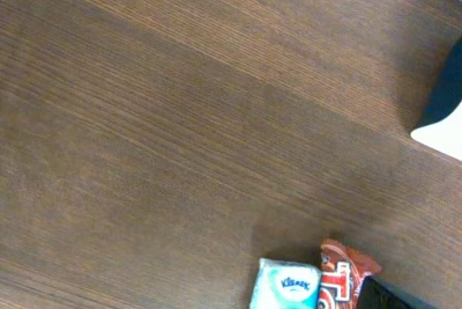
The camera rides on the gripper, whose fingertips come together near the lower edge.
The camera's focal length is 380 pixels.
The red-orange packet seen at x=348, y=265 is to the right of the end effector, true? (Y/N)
Y
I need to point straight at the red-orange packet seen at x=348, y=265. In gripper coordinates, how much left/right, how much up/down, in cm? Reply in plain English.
Aligning the claw with the red-orange packet seen at x=348, y=265 in the tool frame takes 15.5 cm to the right and 15.4 cm down.
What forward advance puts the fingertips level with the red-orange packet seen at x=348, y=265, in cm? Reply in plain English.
The forward offset of the red-orange packet seen at x=348, y=265 from the gripper's fingertips along the gripper's pointing direction is 19.2 cm.
